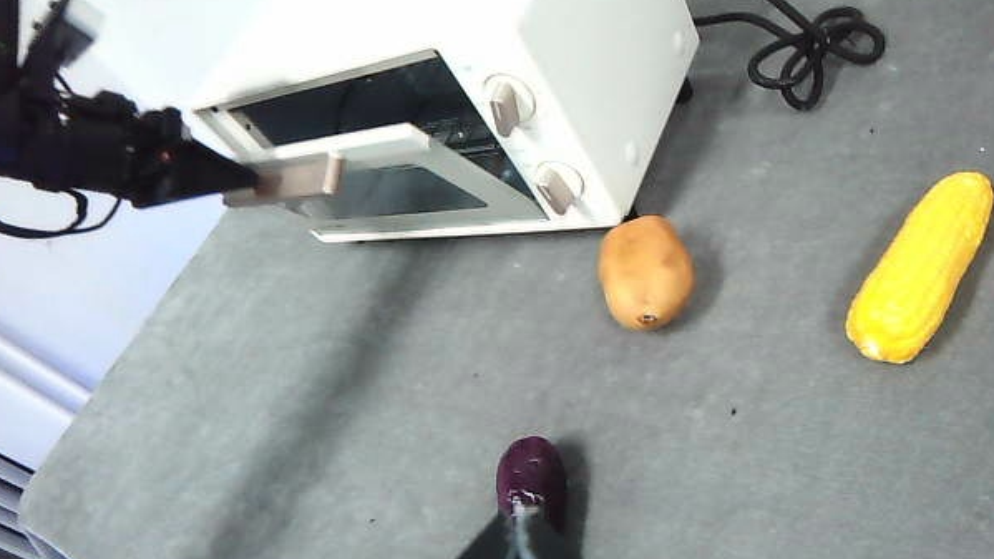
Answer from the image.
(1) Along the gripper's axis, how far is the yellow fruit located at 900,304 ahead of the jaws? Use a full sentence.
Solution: Counting only the direction the gripper points, the yellow fruit located at 900,304 is ahead of the jaw tips by 27.7 centimeters.
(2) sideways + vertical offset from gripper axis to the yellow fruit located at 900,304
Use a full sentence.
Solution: The sideways and vertical offset from the gripper's axis to the yellow fruit located at 900,304 is 20.3 centimeters to the right and 3.4 centimeters down.
